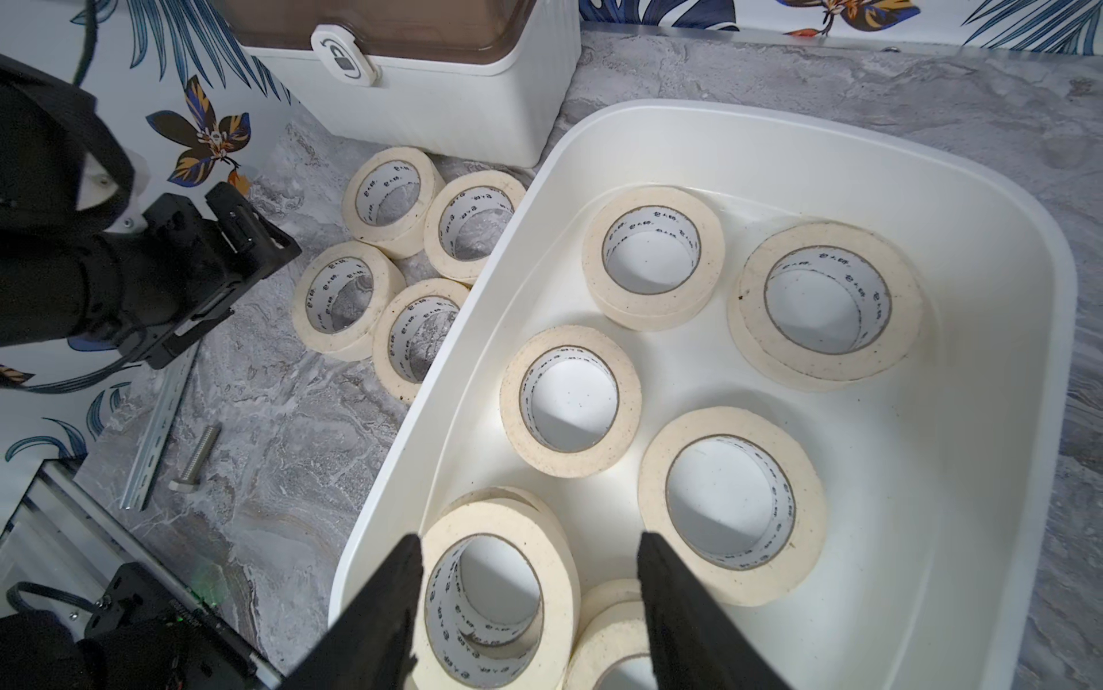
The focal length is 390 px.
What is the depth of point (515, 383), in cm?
32.8
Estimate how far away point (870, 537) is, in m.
0.27
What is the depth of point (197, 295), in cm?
26.1
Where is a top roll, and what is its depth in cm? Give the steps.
Position in the image: (637, 228)
Opposite edges: (653, 187), (653, 330)
Apparent size = 330 − 187 = 143 px
Physical size ≈ 12.5 cm
Distance from the camera = focal length × physical size ÷ apparent size = 390 × 12.5 ÷ 143 = 34.1 cm
